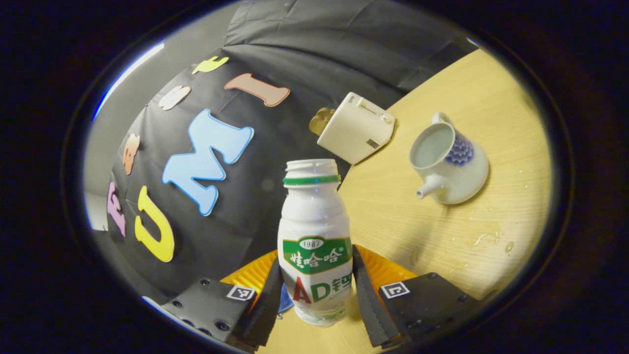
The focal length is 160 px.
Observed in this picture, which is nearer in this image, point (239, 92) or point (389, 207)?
point (389, 207)

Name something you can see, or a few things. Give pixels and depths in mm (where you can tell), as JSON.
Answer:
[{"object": "teapot", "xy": [449, 164]}, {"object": "bottle", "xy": [314, 235], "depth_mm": 90}, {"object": "desk", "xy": [393, 216], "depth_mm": 270}, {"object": "toaster", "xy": [356, 128], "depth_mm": 385}]

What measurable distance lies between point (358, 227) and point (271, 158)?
0.379 meters

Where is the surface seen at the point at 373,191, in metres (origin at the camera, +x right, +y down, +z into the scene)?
(0.145, 0.035, 0.395)

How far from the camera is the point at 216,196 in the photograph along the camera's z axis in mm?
455

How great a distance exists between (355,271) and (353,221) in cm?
30.8

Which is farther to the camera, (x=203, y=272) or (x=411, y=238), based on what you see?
(x=203, y=272)

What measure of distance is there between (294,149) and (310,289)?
52.2 cm

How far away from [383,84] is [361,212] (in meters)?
0.703

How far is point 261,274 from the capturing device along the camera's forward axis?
88 mm

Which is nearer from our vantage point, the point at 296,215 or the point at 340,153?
the point at 296,215

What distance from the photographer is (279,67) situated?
2.001 feet

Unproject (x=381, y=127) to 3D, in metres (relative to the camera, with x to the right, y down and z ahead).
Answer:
(0.167, -0.157, 0.373)

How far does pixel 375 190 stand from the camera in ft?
1.278

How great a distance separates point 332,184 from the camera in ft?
0.340

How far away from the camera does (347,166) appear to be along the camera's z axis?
613 mm

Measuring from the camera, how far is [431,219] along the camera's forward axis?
18.2 cm

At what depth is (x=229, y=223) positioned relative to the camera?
0.456 meters
